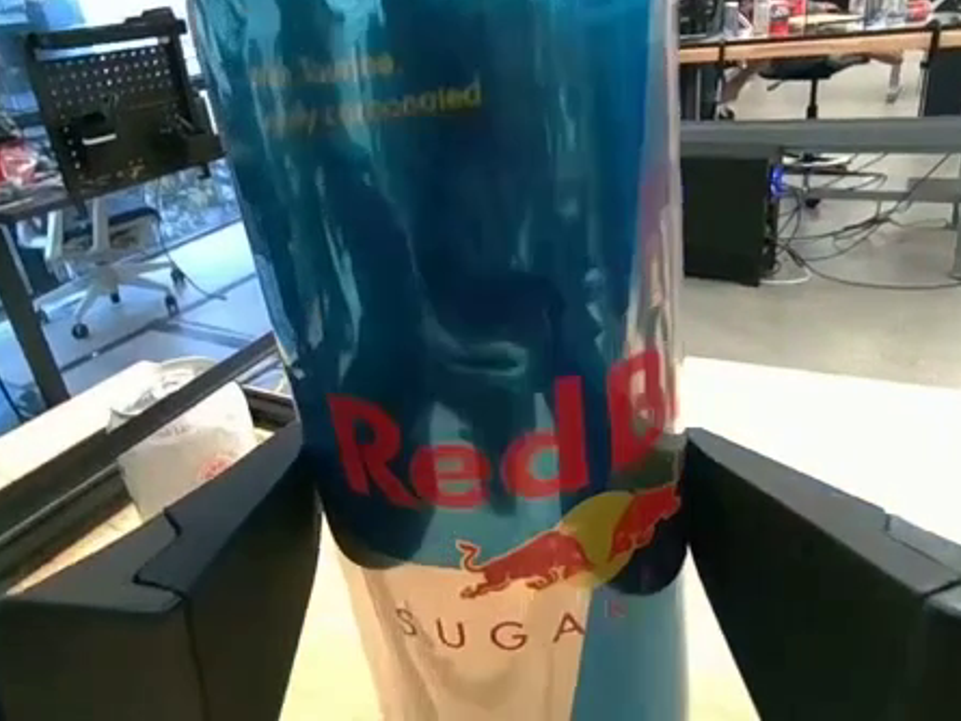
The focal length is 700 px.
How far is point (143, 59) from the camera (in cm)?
197.3
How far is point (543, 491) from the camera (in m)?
0.080
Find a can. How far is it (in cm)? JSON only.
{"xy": [461, 268], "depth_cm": 7.1}
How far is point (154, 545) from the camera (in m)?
0.067
